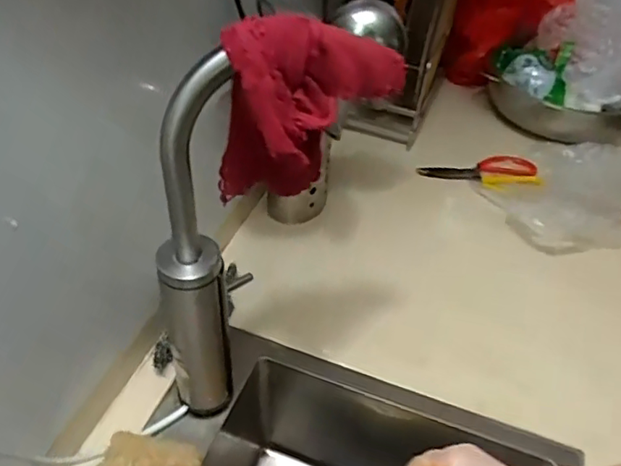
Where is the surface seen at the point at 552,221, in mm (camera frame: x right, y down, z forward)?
(346, -16, 821)

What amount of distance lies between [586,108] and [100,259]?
0.825m

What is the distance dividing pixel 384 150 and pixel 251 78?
2.121 feet

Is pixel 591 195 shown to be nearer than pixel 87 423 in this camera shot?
No

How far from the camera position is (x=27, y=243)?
59.8cm

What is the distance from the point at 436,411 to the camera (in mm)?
650

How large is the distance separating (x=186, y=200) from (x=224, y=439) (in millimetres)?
475

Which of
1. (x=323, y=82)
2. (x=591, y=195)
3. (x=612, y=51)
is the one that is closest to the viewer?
(x=323, y=82)

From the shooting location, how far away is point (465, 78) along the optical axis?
1141 mm

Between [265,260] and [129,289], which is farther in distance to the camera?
[265,260]

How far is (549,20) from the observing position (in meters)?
1.006

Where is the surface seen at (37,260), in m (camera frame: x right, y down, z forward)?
(-0.287, 0.028, 0.602)

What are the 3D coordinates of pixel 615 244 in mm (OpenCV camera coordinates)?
(448, 18, 843)

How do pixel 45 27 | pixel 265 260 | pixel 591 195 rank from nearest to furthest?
pixel 45 27, pixel 265 260, pixel 591 195

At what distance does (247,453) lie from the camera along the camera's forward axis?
0.802 m

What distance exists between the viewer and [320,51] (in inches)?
15.17

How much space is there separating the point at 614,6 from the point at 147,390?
92.9cm

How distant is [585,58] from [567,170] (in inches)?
9.27

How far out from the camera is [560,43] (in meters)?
1.023

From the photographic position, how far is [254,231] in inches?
31.48

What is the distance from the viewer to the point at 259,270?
75.2cm

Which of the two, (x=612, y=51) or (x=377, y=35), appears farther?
(x=612, y=51)

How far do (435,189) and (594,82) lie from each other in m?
0.354
